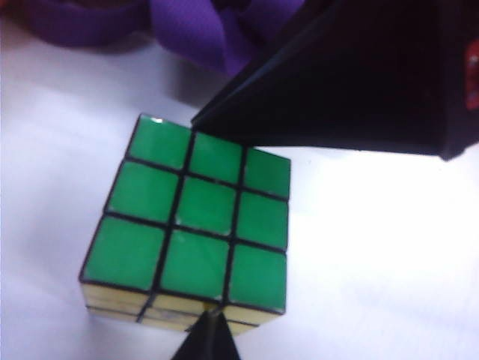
[INFO] the purple fabric strap near [206, 35] depth along approach from the gripper tips: 10 centimetres
[INFO] planar gripper move to the purple fabric strap near [206, 35]: left by 1 centimetre, then up by 6 centimetres
[INFO] end effector centering move for the cube near [190, 240]: left by 1 centimetre, then up by 2 centimetres
[INFO] the cube near [190, 240] camera range: 10 centimetres
